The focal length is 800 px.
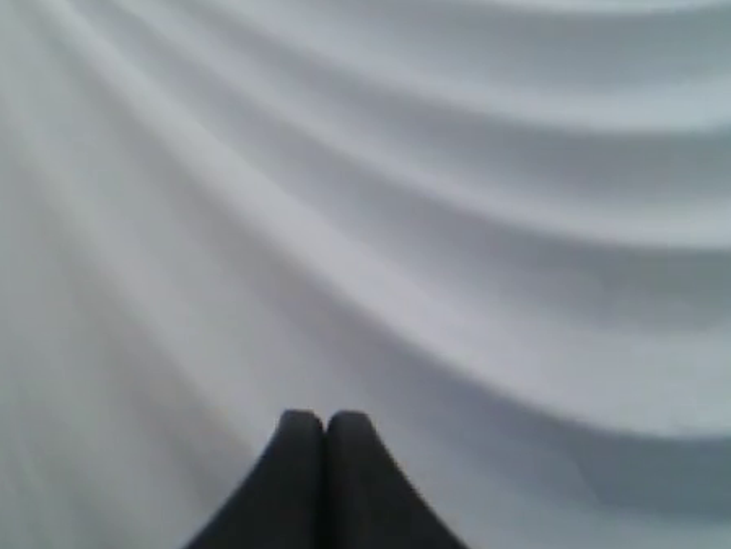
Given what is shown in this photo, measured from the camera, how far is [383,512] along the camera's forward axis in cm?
8.8

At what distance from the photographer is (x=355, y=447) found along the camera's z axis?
106mm

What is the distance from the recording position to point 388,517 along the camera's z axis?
0.087m

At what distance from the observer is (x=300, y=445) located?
0.349 feet

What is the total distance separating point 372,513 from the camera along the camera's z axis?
87 millimetres

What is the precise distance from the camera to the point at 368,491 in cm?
9.3
